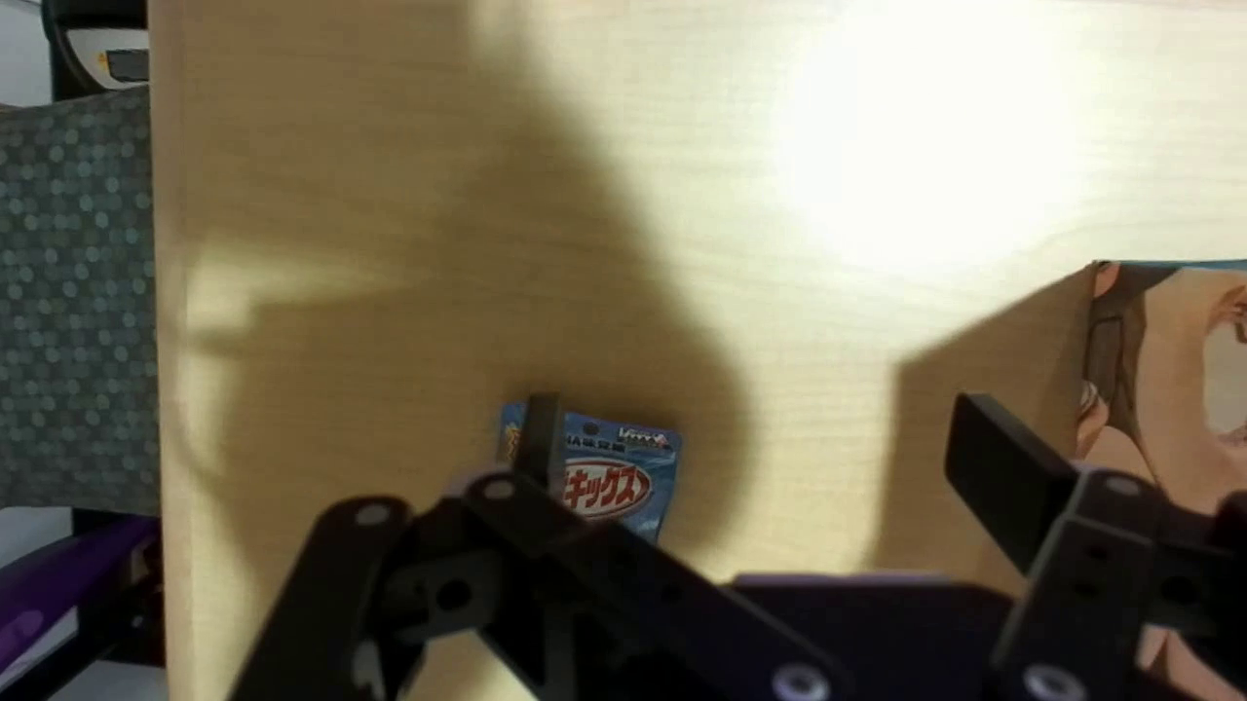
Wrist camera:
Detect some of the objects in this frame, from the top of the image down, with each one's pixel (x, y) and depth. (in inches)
1. gray patterned chair: [78, 369], 26.6 in
2. blue snack packet: [625, 473], 13.4 in
3. purple plastic object: [37, 589], 38.6 in

